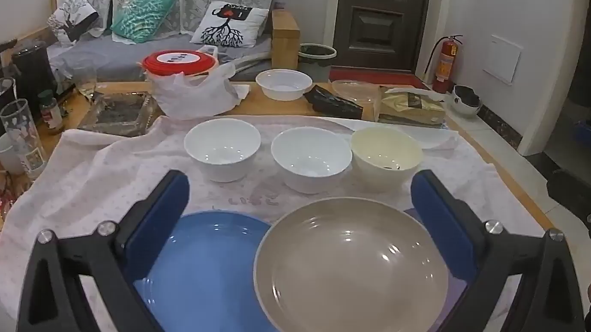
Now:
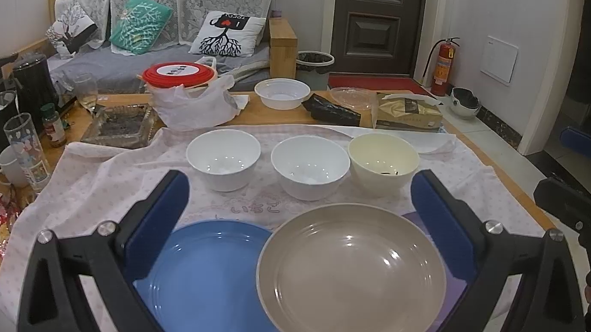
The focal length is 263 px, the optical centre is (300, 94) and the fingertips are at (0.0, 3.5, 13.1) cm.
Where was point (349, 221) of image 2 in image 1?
[350, 215]
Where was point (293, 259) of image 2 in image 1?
[292, 254]
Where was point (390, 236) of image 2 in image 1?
[392, 232]
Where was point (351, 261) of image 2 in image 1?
[352, 257]
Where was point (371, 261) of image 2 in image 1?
[371, 258]
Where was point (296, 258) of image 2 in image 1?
[295, 253]
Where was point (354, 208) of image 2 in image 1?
[355, 203]
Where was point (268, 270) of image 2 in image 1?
[266, 265]
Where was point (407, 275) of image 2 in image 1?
[408, 272]
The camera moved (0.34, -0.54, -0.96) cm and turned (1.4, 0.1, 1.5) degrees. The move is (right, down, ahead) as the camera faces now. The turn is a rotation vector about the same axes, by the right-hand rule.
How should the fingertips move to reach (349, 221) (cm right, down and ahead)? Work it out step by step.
In image 1: (350, 215)
Lens distortion: too large to triangulate
Depth ≈ 30.6 cm
Right of the camera ≈ 6.3 cm
Down from the camera ≈ 16.3 cm
Offset = (right, down, depth) − fingertips = (6.3, 16.3, 30.6) − (0.0, 3.5, 13.1) = (6.3, 12.8, 17.5) cm
Would closing now pinch that exact spot? no
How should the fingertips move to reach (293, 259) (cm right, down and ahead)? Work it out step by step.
In image 1: (292, 254)
Lens distortion: too large to triangulate
Depth ≈ 26.5 cm
Right of the camera ≈ -0.9 cm
Down from the camera ≈ 19.4 cm
Offset = (right, down, depth) − fingertips = (-0.9, 19.4, 26.5) − (0.0, 3.5, 13.1) = (-0.9, 15.9, 13.4) cm
Would closing now pinch that exact spot? no
